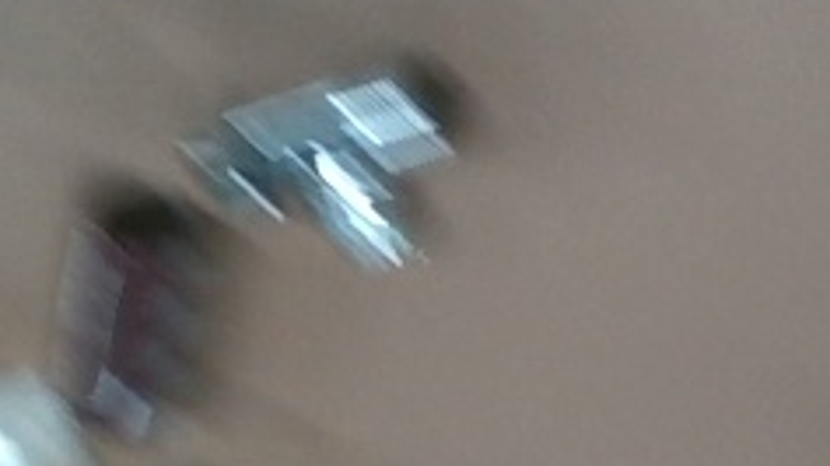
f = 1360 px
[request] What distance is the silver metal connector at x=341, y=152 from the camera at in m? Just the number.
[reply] 0.300
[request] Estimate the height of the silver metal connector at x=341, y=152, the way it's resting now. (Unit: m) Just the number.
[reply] 0.021
